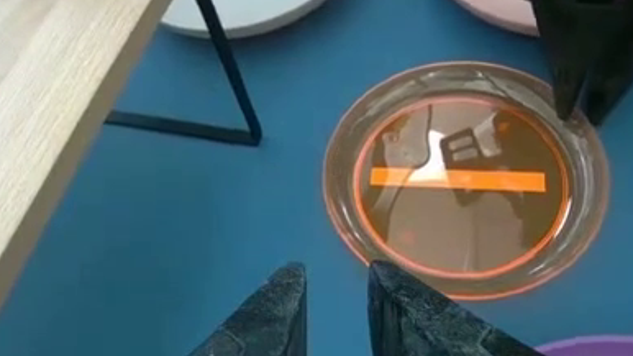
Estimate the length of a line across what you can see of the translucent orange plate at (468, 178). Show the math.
True size ~ 16.0 cm
Edges: (339, 125), (598, 228)
Size in the image = sqrt((598 - 339)**2 + (228 - 125)**2) = 279 px
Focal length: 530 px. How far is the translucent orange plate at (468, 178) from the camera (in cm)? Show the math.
Depth = focal length * true size / size in the image = 530 * 16.0 / 279 = 30.4 cm
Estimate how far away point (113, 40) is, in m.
0.22
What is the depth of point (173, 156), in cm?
36.9
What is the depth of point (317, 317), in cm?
29.3
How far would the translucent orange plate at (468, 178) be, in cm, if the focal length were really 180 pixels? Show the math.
Depth = focal length * true size / size in the image = 180 * 16.0 / 279 = 10.3 cm
